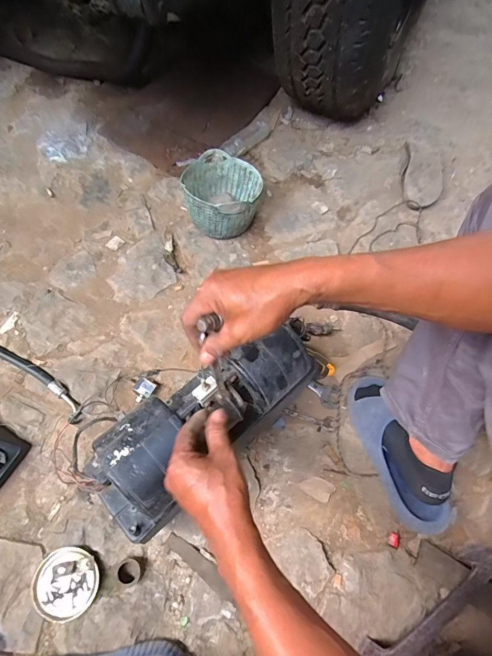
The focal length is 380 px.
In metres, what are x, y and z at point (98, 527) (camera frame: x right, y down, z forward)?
(-0.266, 0.360, 0.679)

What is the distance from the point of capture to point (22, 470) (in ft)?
2.380

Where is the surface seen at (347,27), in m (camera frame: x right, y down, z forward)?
(0.198, -0.586, 0.734)

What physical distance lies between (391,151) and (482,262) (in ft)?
2.993

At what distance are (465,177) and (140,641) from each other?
4.426ft

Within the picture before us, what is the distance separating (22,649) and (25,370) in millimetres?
480

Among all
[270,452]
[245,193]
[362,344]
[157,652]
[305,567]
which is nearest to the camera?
[157,652]

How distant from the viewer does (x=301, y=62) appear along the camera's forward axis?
0.839m

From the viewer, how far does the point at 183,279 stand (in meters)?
0.909

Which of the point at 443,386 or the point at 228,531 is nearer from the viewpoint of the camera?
the point at 228,531

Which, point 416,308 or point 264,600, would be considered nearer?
point 264,600

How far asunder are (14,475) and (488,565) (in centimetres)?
84.2

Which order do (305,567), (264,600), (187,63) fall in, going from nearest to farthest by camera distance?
1. (264,600)
2. (305,567)
3. (187,63)

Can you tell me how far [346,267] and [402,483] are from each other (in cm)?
48.0

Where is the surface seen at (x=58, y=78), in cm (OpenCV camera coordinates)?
(-58.3, -77.8, 117.3)

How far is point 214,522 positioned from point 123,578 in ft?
1.405

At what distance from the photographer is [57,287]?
0.889 metres

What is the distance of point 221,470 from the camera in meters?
0.365

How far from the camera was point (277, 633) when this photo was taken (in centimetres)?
27.8

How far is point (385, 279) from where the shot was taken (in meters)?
0.331

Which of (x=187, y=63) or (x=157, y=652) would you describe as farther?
(x=187, y=63)

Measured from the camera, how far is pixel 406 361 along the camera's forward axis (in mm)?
574

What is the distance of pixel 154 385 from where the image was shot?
782 mm
